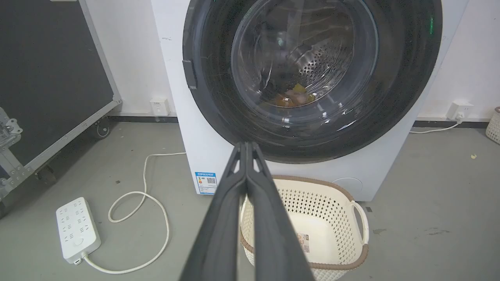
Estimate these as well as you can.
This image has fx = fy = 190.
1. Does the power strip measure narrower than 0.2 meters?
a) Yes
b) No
a)
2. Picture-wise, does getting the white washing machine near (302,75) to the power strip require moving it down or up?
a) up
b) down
b)
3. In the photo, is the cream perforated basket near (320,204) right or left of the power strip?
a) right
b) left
a)
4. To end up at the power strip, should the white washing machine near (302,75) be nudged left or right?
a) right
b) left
b)
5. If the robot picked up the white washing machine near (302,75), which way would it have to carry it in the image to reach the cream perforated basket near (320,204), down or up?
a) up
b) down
b)
